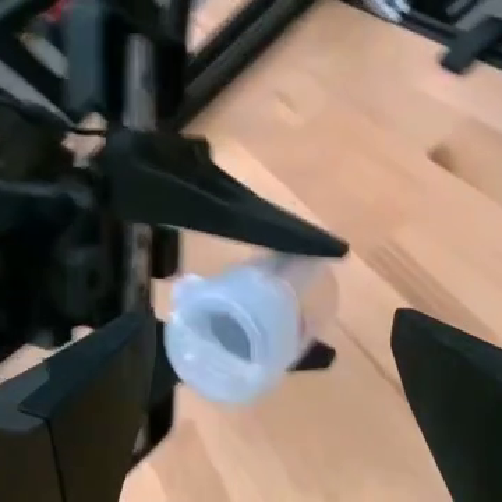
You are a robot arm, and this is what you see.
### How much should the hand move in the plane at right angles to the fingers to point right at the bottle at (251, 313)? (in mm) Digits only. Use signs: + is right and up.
(-6, 6)

